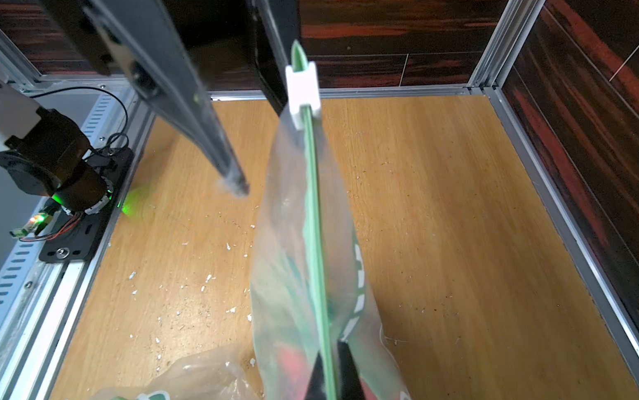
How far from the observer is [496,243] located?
1.376 ft

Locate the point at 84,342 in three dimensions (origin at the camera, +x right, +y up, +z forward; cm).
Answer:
(-30.0, -16.9, 36.0)

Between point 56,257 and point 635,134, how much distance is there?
2.659 feet

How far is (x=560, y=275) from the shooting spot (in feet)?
1.288

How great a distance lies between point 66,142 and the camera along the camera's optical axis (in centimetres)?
36.4

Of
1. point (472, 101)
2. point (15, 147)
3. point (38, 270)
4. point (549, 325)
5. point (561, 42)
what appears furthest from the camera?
point (472, 101)

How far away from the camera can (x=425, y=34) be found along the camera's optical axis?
574 mm

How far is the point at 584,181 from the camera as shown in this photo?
42.5 cm

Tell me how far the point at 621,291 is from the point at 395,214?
325 mm

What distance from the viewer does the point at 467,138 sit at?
1.743 feet

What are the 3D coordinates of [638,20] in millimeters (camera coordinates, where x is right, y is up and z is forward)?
(406, 212, 342)

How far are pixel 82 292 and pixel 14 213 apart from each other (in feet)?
0.648

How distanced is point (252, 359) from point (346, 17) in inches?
22.52

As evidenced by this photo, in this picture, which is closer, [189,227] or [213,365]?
[213,365]

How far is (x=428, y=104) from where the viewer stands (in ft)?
1.916

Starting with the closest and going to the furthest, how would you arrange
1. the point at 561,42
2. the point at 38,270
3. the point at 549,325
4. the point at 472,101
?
1. the point at 549,325
2. the point at 38,270
3. the point at 561,42
4. the point at 472,101

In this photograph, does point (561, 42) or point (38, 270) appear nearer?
point (38, 270)

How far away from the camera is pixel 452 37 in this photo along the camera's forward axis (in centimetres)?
58.0

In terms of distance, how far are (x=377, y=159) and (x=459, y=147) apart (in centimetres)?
15.8

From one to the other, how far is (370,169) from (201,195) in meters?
0.295

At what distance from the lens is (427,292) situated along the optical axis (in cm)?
38.2

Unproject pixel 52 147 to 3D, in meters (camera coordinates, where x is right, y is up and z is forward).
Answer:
(-0.331, 0.060, 0.351)

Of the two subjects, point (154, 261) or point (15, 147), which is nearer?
point (15, 147)
